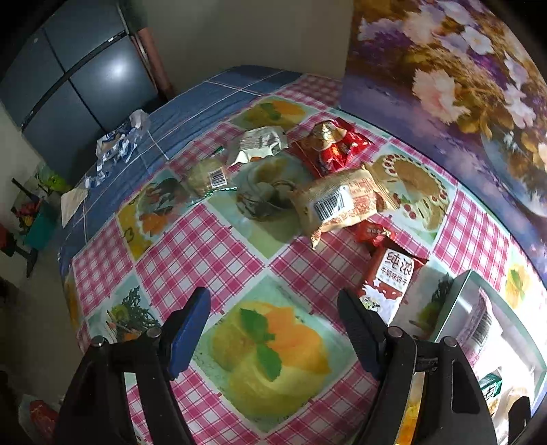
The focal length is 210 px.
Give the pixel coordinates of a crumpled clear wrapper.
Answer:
[139,121]

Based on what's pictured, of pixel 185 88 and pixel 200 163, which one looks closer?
pixel 200 163

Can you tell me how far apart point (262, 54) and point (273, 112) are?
32.1cm

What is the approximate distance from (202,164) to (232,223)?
0.308 feet

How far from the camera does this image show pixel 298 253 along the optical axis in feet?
0.661

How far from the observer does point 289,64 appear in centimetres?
40.3

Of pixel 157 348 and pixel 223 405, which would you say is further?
pixel 223 405

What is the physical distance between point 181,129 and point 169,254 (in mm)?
273

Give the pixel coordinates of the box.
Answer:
[454, 308]

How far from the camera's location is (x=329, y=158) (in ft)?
0.719

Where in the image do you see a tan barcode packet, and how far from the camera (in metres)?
(338, 205), 0.180 metres

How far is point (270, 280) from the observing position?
193 millimetres

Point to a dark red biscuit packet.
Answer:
(388, 284)

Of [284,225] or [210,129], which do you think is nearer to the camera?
[284,225]

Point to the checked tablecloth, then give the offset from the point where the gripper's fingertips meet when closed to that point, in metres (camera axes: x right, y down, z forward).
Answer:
(191, 246), offset (-0.091, -0.021, 0.093)

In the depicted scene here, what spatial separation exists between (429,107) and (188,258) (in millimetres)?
364

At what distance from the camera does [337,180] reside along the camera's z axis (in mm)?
183

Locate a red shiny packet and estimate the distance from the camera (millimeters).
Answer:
[328, 145], 217 millimeters

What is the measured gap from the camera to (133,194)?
289mm

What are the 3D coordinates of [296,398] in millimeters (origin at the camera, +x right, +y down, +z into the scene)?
(21, 141, 140)

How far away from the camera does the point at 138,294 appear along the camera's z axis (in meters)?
0.207

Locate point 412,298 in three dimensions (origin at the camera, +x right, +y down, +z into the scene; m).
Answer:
(0.133, 0.060, 0.160)

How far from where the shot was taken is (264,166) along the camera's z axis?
0.261 m
